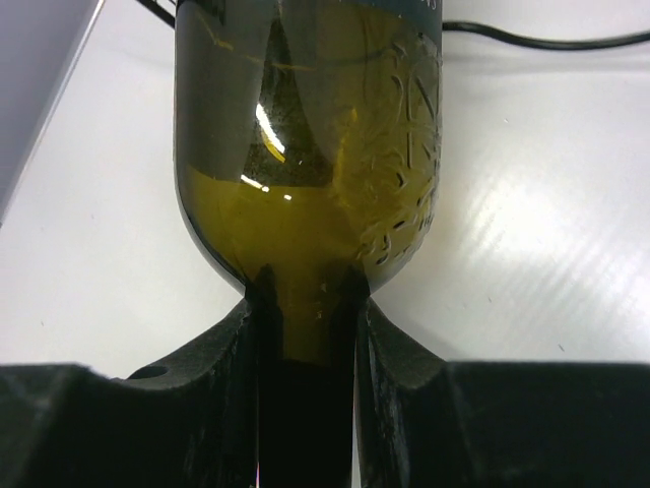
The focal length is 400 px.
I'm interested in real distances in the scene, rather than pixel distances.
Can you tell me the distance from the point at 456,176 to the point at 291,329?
0.09m

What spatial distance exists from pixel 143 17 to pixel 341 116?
0.21 m

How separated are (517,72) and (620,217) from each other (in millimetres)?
65

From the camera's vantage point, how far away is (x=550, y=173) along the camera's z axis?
14.4 cm

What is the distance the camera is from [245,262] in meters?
0.10

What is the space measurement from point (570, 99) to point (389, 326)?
11.1cm

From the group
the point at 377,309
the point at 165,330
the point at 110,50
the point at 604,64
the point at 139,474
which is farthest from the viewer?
the point at 110,50

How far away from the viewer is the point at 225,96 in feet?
0.30

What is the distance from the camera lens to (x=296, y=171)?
0.09 meters

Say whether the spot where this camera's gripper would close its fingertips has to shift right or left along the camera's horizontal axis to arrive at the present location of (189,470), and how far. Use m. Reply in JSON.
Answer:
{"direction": "left", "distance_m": 0.017}

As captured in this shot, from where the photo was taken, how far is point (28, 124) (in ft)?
0.97

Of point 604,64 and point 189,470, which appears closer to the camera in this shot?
point 189,470

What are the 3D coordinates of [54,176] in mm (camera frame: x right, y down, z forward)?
(-174, -44, 250)

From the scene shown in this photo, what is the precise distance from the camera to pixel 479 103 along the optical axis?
156 millimetres

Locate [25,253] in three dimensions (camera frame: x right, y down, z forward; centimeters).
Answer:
(-19.5, 0.5, 25.4)

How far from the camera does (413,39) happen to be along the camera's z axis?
9.5cm

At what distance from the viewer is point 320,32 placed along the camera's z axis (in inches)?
3.38

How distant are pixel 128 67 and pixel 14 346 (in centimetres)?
18.7

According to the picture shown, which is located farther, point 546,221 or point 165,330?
point 165,330

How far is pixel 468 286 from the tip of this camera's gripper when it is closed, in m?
0.06

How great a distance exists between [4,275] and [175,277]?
14.7cm

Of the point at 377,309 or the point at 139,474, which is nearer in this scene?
the point at 139,474

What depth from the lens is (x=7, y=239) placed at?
0.26 m

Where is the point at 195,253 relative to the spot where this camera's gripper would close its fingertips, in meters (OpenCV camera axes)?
(-0.061, -0.016, 0.052)

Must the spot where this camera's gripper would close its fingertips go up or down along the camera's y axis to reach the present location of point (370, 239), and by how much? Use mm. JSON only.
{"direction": "up", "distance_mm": 21}

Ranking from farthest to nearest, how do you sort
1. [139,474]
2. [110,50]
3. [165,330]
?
1. [110,50]
2. [165,330]
3. [139,474]

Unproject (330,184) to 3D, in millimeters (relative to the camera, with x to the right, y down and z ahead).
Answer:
(1, -14, 92)
